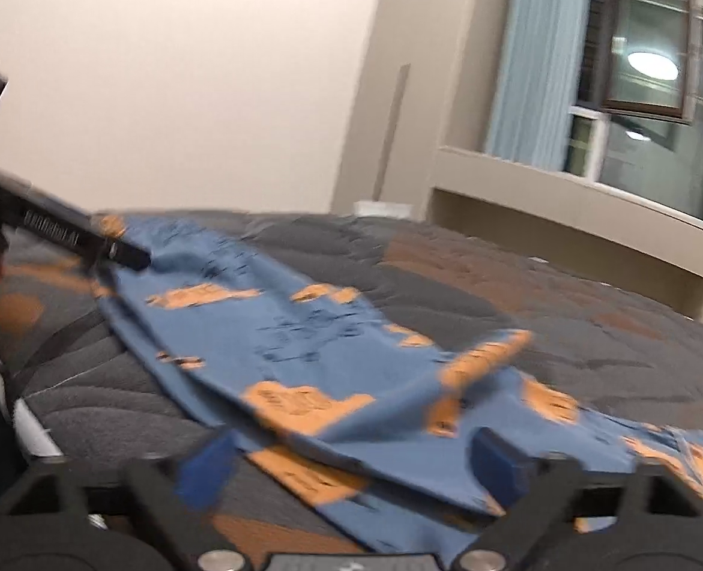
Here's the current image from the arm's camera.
* **depth to the spot at <144, 403>:** 0.7 feet
* **deeper of the spot at <368, 34> and the spot at <82, 39>:** the spot at <368, 34>
* **the spot at <627, 204> z-depth:** 5.1 feet
